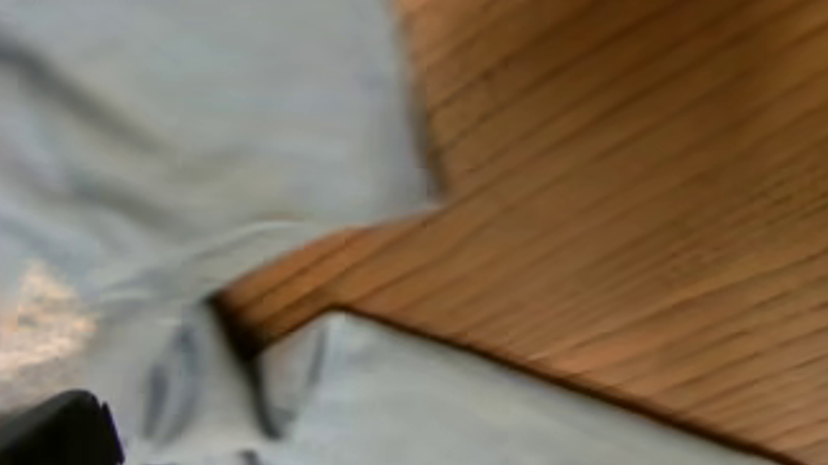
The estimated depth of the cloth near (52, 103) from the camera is 27.0 centimetres.
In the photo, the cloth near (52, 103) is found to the left of the gripper.
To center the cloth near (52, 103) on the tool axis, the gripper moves 14.8 centimetres to the left and 3.2 centimetres down.
